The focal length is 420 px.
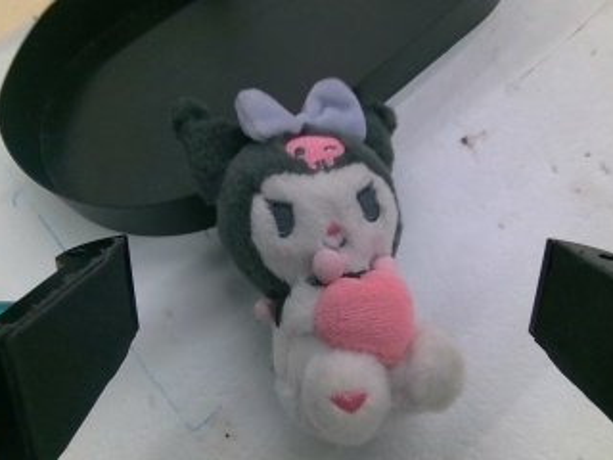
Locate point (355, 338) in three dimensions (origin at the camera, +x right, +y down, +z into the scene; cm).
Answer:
(1.3, 2.8, 10.8)

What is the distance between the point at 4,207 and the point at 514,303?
234 millimetres

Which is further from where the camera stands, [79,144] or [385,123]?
[79,144]

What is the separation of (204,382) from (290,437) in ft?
0.126

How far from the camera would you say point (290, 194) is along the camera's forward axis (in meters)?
0.124

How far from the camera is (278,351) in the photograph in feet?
0.423

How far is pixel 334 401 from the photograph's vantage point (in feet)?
0.337

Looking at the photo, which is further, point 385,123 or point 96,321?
point 385,123

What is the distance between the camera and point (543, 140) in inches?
7.55

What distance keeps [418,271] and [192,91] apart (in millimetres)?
147

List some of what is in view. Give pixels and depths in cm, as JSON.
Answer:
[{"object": "plush toy", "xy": [332, 257], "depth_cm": 11.8}]

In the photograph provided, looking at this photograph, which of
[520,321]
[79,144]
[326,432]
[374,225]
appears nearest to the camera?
[326,432]

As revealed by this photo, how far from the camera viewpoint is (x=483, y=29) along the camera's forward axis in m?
0.222

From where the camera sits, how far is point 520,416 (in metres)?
0.147

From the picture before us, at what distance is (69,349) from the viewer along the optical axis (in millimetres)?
66

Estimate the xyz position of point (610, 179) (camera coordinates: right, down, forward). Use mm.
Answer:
(130, -22, 182)

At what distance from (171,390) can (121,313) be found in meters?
0.086

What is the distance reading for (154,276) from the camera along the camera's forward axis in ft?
0.579
